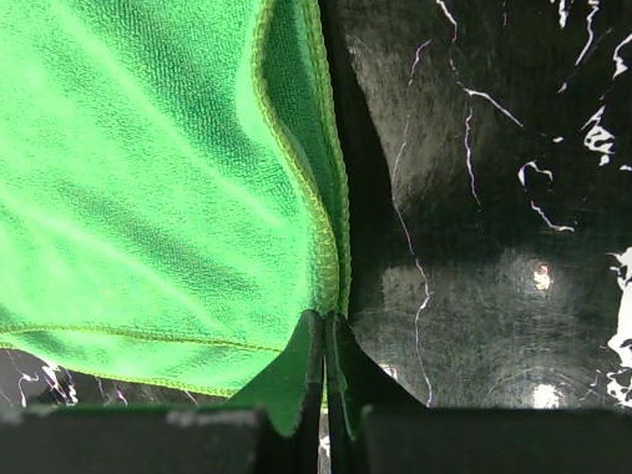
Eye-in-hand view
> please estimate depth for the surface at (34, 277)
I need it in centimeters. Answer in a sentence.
From the lens, the surface at (34, 277) is about 23.1 centimeters away.
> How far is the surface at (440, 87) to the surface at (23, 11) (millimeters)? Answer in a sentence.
The 3D distance between the surface at (440, 87) and the surface at (23, 11) comes to 138 millimeters.
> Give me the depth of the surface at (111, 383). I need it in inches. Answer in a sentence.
The estimated depth of the surface at (111, 383) from the camera is 10.4 inches.
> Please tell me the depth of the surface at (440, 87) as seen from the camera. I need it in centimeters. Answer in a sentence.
The estimated depth of the surface at (440, 87) from the camera is 12.9 centimeters.
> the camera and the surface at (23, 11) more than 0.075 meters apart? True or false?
true
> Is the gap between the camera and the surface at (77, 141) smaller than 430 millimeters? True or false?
true
